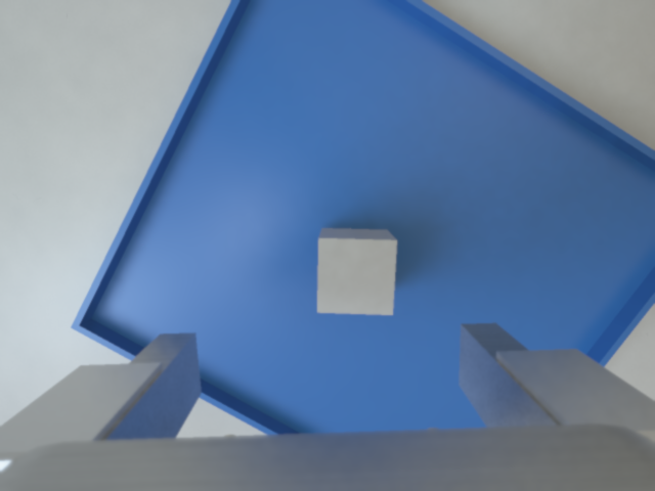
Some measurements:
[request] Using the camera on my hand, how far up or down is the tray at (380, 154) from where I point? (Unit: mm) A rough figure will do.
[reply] 73 millimeters up
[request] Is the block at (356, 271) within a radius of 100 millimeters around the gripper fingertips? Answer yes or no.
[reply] yes
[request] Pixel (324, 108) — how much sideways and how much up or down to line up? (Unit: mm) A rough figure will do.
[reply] 1 millimeter to the left, 96 millimeters up
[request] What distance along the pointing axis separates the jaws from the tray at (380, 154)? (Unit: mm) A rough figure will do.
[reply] 78 millimeters
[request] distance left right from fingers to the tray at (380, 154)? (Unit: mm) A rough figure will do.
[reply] 27 millimeters to the right
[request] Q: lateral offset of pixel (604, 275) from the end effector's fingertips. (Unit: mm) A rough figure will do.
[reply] 148 millimeters to the right
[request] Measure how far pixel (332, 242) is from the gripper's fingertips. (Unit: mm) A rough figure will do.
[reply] 55 millimeters
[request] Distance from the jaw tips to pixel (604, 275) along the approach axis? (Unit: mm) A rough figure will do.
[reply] 74 millimeters
